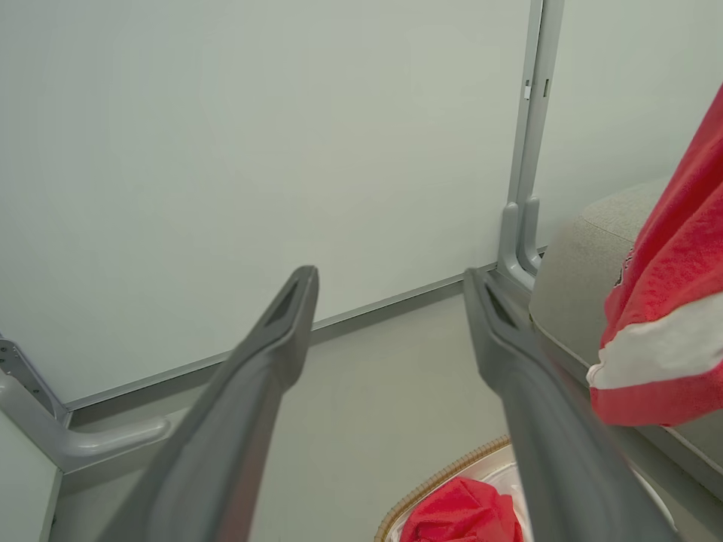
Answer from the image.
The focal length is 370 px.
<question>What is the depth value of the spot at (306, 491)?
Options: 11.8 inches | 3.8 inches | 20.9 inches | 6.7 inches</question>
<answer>20.9 inches</answer>
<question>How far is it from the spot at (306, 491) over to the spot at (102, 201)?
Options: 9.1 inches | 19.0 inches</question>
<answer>19.0 inches</answer>
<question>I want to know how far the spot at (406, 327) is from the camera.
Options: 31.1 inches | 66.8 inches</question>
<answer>31.1 inches</answer>
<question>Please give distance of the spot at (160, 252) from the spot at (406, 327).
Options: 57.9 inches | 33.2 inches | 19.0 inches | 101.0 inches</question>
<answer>19.0 inches</answer>
